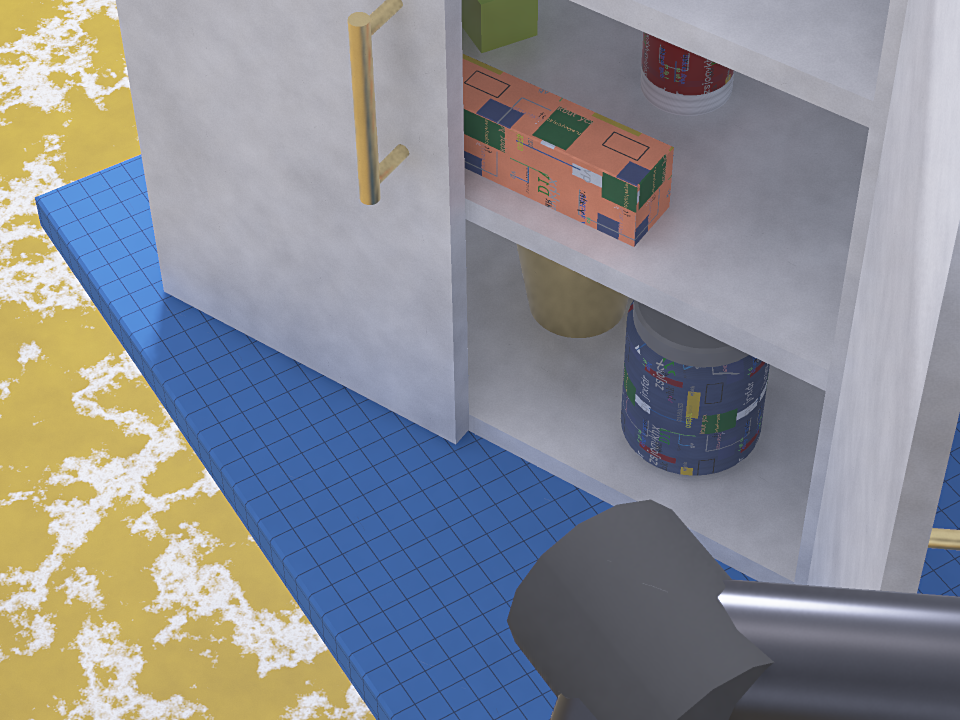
Can you measure the box located at (x=563, y=154) to the jar located at (x=688, y=395)? Answer: approximately 0.17 meters
Find the distance between the spot at (x=409, y=410) and the camera. Answer: approximately 1.34 meters
I'd like to know the distance between the spot at (x=378, y=364) and the spot at (x=409, y=410). Answer: approximately 0.04 meters
Please verify whether the lens is less than 0.5 meters from the box located at (x=563, y=154). True or false? Answer: false
